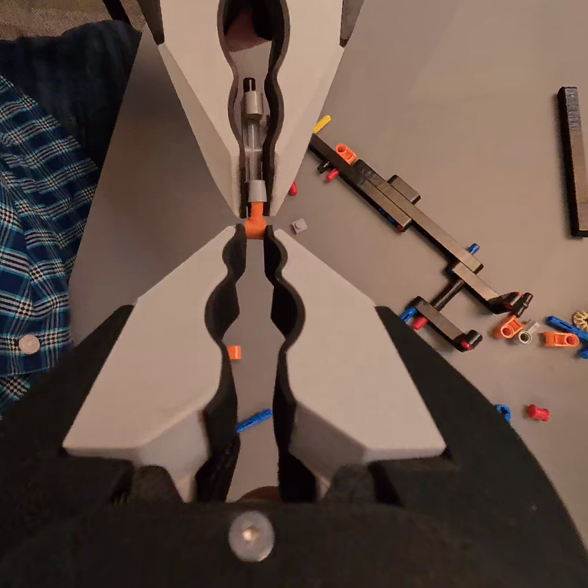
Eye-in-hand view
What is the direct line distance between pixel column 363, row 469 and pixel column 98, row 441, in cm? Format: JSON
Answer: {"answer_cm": 4.3}
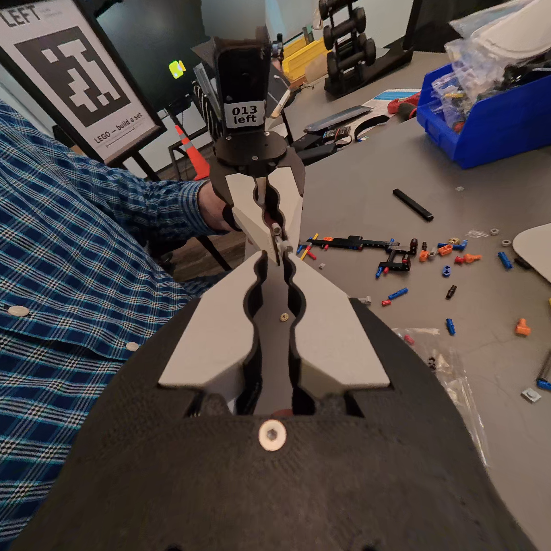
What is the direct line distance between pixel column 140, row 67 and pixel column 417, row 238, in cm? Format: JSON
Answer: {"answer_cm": 396.6}
